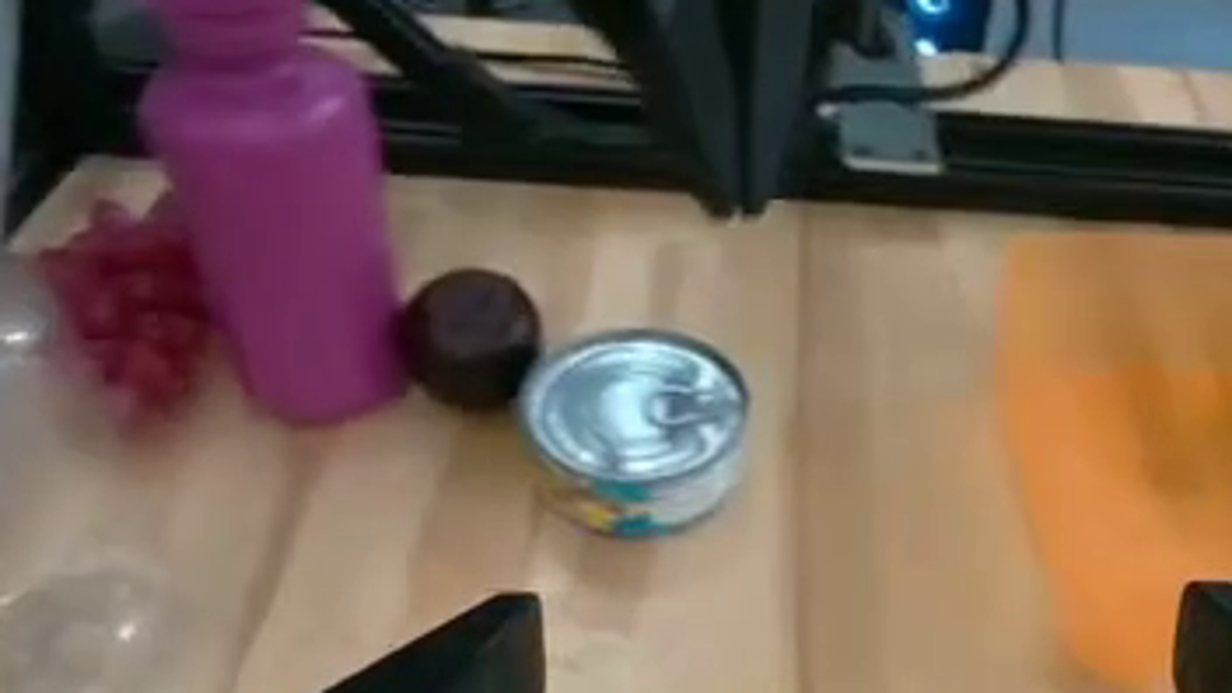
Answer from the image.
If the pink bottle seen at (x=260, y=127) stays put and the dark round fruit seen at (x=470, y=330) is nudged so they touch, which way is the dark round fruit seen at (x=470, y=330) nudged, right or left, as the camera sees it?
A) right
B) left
B)

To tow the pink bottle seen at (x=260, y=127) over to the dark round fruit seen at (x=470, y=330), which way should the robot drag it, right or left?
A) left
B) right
B)

